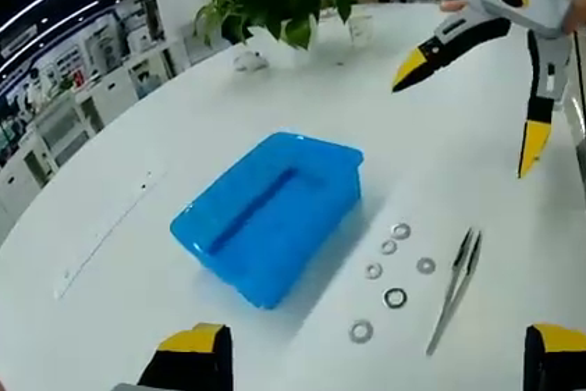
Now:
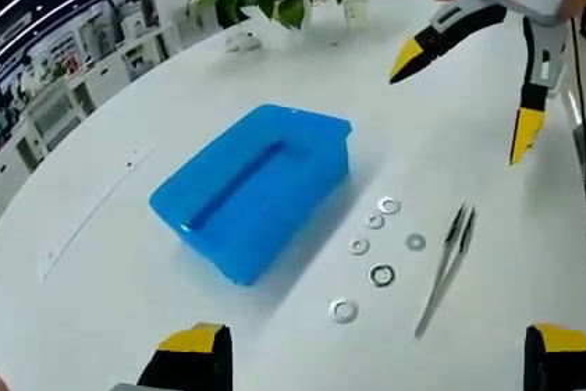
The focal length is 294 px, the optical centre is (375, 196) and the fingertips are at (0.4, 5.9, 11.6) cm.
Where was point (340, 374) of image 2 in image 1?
[357, 390]
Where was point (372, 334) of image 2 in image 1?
[387, 353]
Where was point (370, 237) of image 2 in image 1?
[383, 262]
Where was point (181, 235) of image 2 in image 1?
[202, 261]
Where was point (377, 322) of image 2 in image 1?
[392, 341]
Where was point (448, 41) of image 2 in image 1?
[452, 52]
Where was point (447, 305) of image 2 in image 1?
[455, 324]
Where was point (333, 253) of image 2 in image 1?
[348, 278]
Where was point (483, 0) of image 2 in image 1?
[489, 13]
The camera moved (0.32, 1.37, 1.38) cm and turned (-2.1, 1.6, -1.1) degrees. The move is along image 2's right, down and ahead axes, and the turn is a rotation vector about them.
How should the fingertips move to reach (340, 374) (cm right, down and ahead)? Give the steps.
Match in image 1: (357, 390)
Lens distortion: too large to triangulate
Depth by eye ≈ 15.9 cm
Right of the camera ≈ -2.2 cm
Down from the camera ≈ 11.2 cm
From the fingertips = (right, down, depth) − fingertips = (-2.2, 11.2, 15.9) − (0.4, 5.9, 11.6) = (-2.6, 5.3, 4.3) cm
If I closed now, would that point be between the fingertips? no
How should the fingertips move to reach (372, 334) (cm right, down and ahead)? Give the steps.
Match in image 1: (387, 353)
Lens distortion: too large to triangulate
Depth by eye ≈ 17.8 cm
Right of the camera ≈ -0.2 cm
Down from the camera ≈ 9.1 cm
From the fingertips = (right, down, depth) − fingertips = (-0.2, 9.1, 17.8) − (0.4, 5.9, 11.6) = (-0.6, 3.2, 6.2) cm
If I closed now, would that point be between the fingertips? no
